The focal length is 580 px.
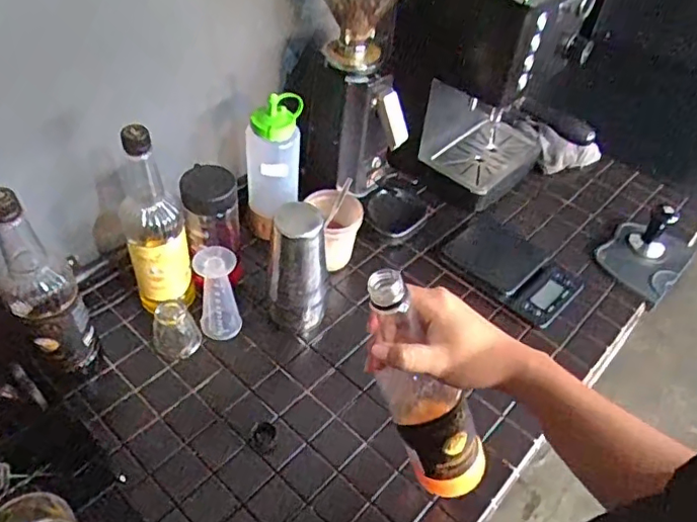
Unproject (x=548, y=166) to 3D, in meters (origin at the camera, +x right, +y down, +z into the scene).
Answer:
(0.388, -0.184, 1.118)

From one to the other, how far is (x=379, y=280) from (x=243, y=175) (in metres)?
0.536

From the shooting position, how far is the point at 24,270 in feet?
2.007

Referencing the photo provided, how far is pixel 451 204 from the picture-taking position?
40.39 inches

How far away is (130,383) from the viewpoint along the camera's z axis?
73.2 centimetres

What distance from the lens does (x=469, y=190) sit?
1025 mm

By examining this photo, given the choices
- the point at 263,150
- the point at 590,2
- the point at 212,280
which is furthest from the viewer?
the point at 590,2

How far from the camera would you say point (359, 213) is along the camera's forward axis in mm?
858

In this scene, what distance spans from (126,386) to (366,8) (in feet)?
1.966

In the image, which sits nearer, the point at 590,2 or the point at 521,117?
the point at 590,2

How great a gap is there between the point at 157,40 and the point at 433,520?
787 millimetres

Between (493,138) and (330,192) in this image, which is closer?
(330,192)

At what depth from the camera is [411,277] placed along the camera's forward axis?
3.014 feet

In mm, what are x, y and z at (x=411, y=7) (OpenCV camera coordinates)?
(106, -424, 961)

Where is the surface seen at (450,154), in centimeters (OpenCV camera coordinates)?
(18.9, -19.8, 106.6)

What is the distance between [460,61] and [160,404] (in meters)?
0.760

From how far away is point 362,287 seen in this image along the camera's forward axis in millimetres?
901

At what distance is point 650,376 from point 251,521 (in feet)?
5.711

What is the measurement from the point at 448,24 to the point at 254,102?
13.45 inches

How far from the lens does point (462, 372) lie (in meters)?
0.456

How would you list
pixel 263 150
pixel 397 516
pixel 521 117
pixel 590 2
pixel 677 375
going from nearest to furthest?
pixel 397 516 < pixel 263 150 < pixel 590 2 < pixel 521 117 < pixel 677 375

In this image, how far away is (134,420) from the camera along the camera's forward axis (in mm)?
695

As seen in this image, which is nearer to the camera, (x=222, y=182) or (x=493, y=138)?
(x=222, y=182)
